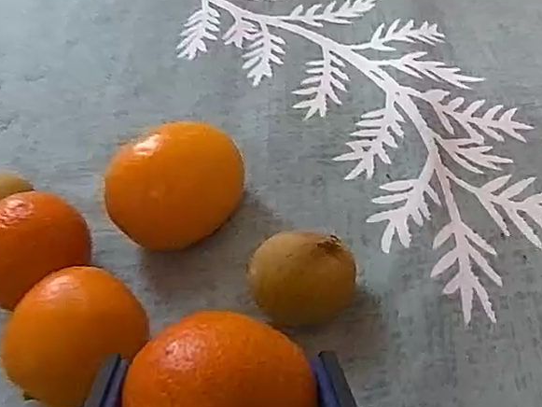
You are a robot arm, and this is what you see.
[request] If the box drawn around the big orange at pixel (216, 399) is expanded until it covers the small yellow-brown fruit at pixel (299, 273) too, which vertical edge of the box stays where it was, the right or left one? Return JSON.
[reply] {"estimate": "left"}
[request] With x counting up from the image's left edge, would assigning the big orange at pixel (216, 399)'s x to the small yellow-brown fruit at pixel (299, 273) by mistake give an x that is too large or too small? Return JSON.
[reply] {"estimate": "too small"}
